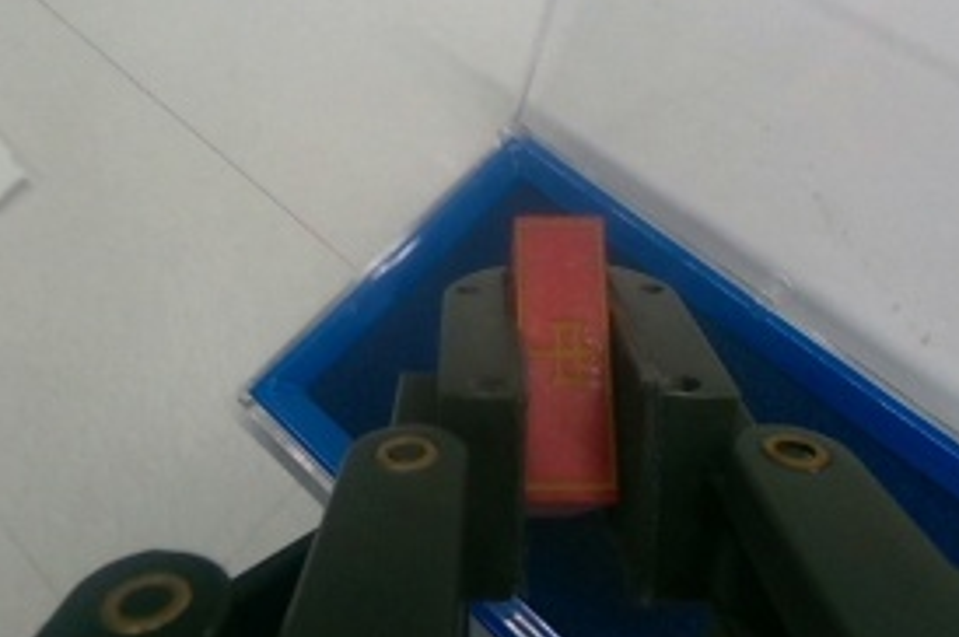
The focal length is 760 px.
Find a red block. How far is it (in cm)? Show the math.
Pixel: (554, 243)
Edges: (556, 220), (573, 510)
Apparent size = √((573 - 556)² + (510 - 220)²) = 290 px
Actual size ≈ 3.6 cm
Depth = focal length × actual size / apparent size = 760 × 3.6 / 290 = 9.4 cm
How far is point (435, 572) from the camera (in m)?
0.056
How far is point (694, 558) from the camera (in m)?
0.077
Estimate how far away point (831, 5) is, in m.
0.207
